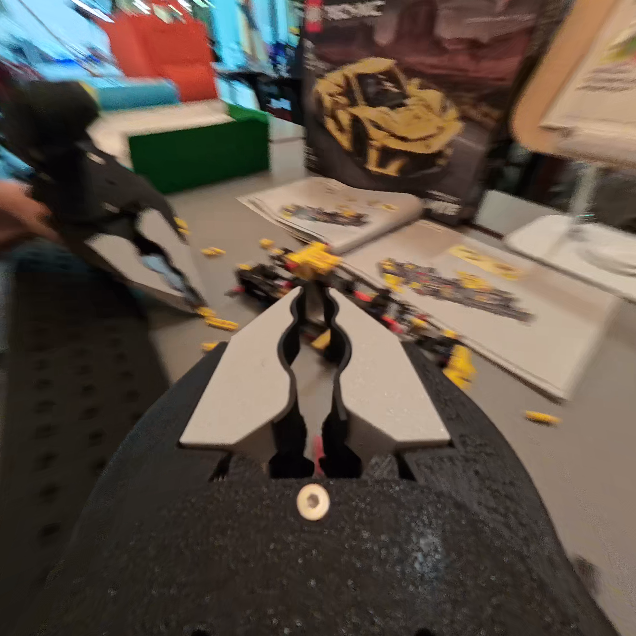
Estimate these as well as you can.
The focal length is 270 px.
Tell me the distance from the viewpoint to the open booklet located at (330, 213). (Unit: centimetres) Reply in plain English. The open booklet located at (330, 213) sits about 43.8cm away.
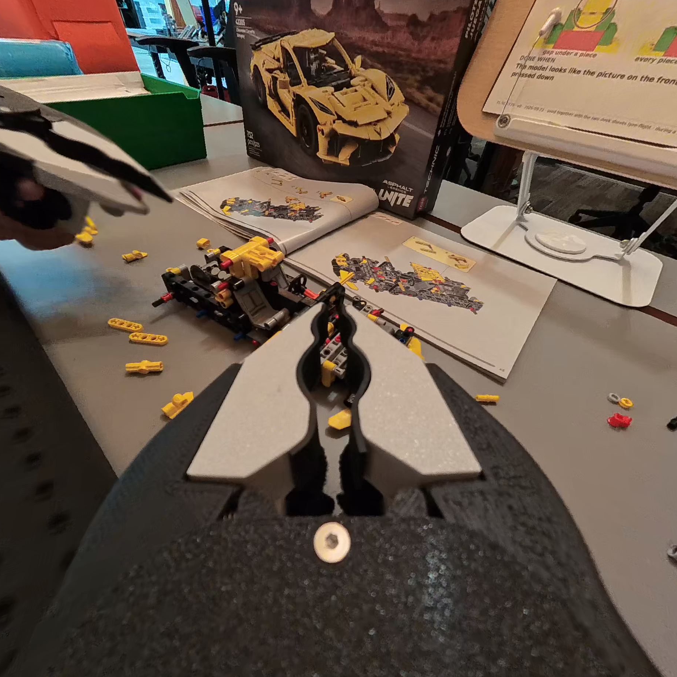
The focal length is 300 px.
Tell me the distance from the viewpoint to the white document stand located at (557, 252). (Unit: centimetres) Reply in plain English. The white document stand located at (557, 252) sits about 38.4cm away.
